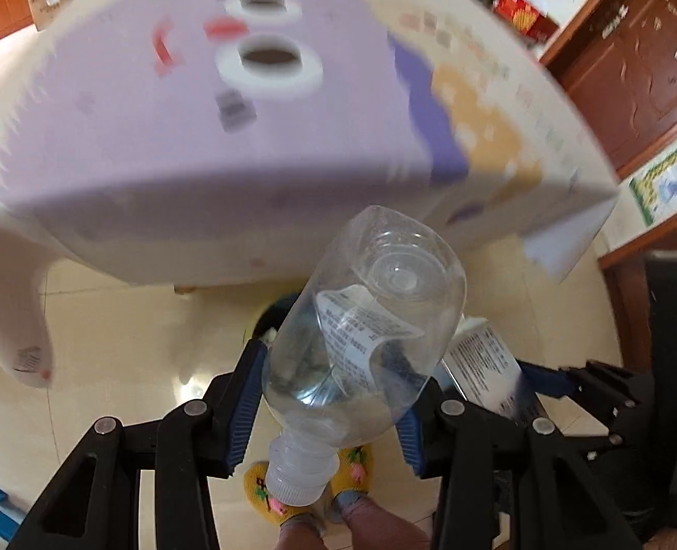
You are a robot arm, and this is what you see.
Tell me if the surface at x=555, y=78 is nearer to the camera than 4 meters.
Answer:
yes
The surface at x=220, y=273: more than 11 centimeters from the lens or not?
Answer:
yes
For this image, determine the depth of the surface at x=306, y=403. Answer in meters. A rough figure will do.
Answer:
0.09 meters.
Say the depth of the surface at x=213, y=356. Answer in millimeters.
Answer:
Maybe 761 millimeters.
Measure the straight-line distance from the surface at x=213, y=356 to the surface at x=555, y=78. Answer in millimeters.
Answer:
approx 2600 millimeters
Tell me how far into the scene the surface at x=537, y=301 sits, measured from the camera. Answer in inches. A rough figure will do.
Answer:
Roughly 44 inches.
